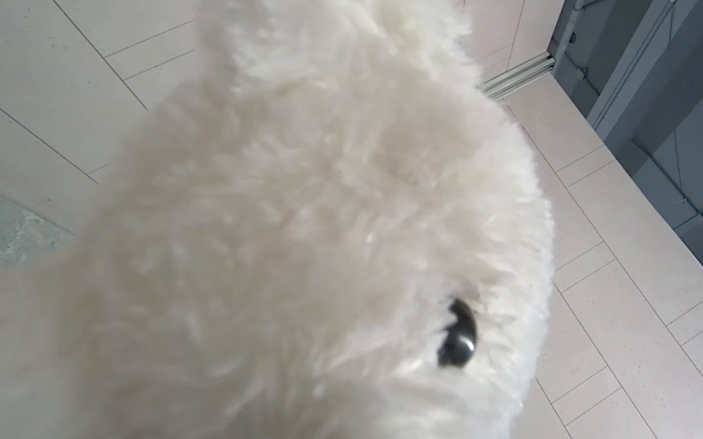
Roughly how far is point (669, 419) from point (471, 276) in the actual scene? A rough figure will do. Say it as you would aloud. Eight hundred fifty millimetres
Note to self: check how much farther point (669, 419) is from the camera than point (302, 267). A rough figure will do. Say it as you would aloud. Six hundred nineteen millimetres
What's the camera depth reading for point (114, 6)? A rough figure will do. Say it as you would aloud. Five hundred sixteen millimetres
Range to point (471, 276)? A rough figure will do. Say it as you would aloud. Eighty-four millimetres
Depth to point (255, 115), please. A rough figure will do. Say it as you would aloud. Eighty-three millimetres
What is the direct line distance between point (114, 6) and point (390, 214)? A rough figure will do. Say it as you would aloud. Five hundred fifty-three millimetres
